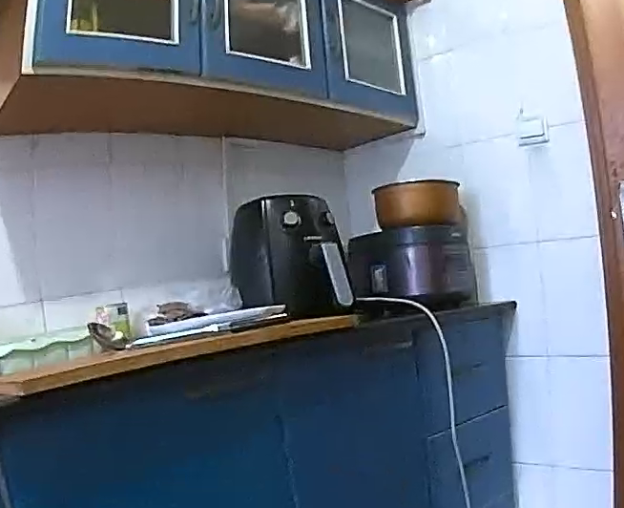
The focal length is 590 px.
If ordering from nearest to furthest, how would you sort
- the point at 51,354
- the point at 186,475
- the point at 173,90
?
the point at 186,475
the point at 51,354
the point at 173,90

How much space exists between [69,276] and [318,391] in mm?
633

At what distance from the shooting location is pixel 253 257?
128.0 centimetres

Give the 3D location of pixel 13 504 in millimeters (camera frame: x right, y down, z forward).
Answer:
(-388, 278, 619)

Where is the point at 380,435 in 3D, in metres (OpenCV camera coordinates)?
(0.131, 0.354, 1.096)

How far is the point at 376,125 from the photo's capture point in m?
1.627

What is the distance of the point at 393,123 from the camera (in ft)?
5.303

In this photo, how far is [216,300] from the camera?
1384 millimetres

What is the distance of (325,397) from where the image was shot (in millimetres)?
1013

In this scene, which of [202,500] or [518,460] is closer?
[202,500]

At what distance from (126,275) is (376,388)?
25.07 inches

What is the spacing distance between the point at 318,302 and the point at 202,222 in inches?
16.78

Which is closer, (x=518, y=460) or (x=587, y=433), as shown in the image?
(x=587, y=433)

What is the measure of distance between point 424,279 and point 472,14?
2.639ft

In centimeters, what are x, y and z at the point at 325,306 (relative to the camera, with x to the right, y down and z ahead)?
(3.0, 11.4, 125.4)

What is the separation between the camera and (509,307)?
1460 millimetres

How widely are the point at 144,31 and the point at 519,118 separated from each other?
943 millimetres

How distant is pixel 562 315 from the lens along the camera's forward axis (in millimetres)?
1374

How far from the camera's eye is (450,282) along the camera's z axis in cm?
141.6

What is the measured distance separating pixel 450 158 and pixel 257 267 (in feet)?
2.217

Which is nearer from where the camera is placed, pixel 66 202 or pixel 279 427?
pixel 279 427

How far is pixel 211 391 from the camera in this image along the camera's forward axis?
85.4 centimetres

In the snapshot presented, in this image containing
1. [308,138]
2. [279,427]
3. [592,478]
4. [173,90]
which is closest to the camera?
[279,427]
